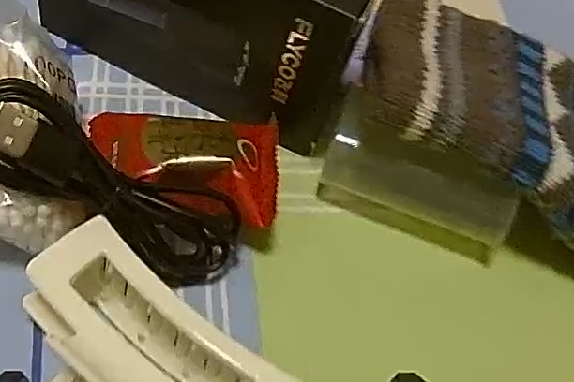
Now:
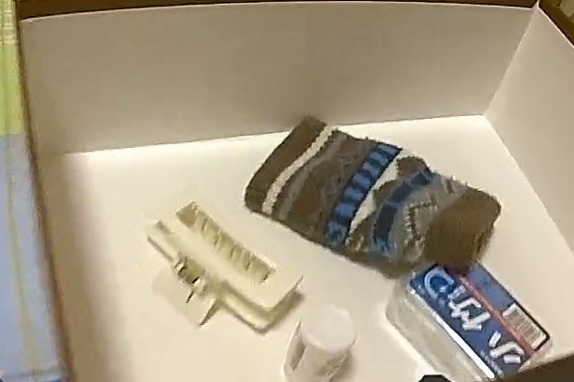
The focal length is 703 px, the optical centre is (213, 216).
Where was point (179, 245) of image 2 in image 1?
out of view
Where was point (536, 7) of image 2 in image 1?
out of view
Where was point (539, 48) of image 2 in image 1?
out of view
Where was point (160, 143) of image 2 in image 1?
out of view
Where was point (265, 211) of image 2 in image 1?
out of view
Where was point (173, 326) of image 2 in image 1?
out of view
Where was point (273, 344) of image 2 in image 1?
out of view
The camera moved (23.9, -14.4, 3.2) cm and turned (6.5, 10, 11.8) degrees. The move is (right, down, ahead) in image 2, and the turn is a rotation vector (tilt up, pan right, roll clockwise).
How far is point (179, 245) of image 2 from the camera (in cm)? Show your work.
In image 1: out of view, so can't triangulate
Depth ≈ 36.3 cm
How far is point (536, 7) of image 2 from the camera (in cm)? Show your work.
In image 1: out of view, so can't triangulate
Depth ≈ 42.9 cm
